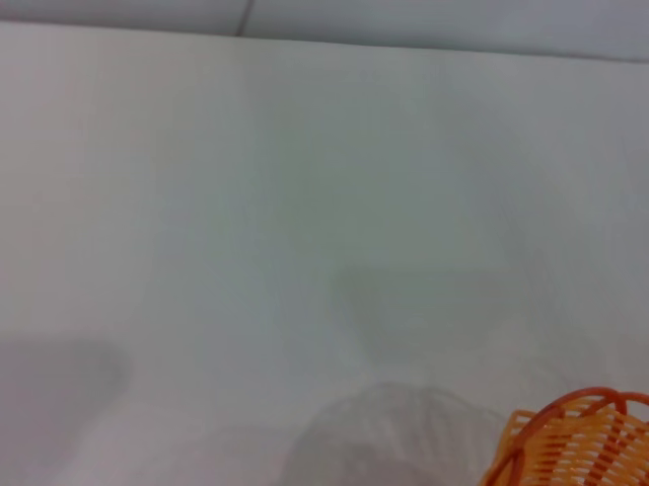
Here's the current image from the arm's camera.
camera-to-point (303, 435) distance (cm)	28.1
distance from camera to point (333, 303) (cm)	32.1
closer: point (266, 111) or point (122, 399)	point (122, 399)
